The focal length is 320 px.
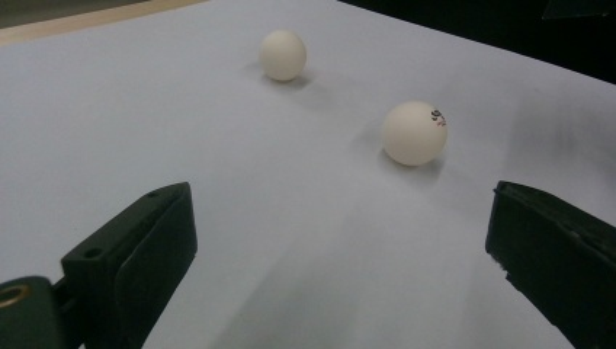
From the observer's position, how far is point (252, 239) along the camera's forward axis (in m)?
0.154

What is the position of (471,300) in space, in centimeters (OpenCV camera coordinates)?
(7.5, 5.8, 14.3)

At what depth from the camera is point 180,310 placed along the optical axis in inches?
4.97

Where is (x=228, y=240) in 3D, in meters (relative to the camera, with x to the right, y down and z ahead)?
(-0.038, 0.032, 0.152)

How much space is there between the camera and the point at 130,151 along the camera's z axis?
0.619ft

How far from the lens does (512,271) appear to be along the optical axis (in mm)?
74

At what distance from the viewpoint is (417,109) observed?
182 mm

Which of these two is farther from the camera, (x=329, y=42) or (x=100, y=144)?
(x=329, y=42)

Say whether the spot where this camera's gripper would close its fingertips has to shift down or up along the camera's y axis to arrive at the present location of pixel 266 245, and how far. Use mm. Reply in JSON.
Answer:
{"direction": "down", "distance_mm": 28}

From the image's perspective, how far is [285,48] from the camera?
24.4 centimetres

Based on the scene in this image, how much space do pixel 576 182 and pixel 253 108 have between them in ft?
0.759

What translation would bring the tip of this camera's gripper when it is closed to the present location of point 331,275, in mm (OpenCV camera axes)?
(1, 40, 32)

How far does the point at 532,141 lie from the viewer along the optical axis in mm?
242

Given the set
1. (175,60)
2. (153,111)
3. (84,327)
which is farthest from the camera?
(175,60)

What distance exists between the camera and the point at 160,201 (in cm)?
7.0

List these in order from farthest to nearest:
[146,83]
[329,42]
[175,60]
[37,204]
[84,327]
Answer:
1. [329,42]
2. [175,60]
3. [146,83]
4. [37,204]
5. [84,327]

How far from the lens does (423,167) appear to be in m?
0.206

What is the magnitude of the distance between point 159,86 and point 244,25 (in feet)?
0.506

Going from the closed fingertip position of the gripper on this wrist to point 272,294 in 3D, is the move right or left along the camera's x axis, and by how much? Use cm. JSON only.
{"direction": "left", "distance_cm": 2.5}

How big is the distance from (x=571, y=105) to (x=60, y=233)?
0.403m

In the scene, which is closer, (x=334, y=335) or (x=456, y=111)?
(x=334, y=335)

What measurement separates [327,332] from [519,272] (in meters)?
0.079

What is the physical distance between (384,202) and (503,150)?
117 mm

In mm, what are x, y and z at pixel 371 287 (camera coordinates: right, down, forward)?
(29, 51, 142)

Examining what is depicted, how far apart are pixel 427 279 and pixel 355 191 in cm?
6.1

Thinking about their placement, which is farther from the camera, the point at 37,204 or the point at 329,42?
the point at 329,42

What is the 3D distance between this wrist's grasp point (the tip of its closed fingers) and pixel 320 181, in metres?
0.075
